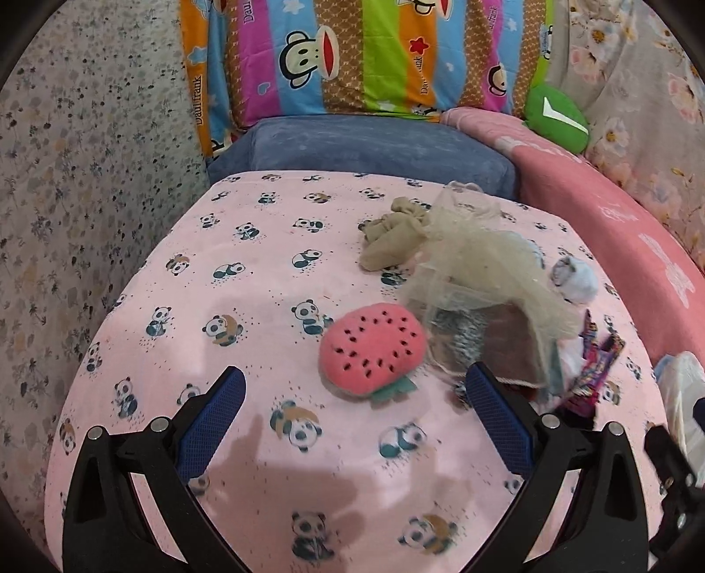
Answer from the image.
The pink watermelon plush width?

About 2.8 inches.

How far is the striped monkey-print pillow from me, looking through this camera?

About 24.1 inches.

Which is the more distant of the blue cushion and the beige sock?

The blue cushion.

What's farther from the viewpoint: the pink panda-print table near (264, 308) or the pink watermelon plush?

The pink panda-print table.

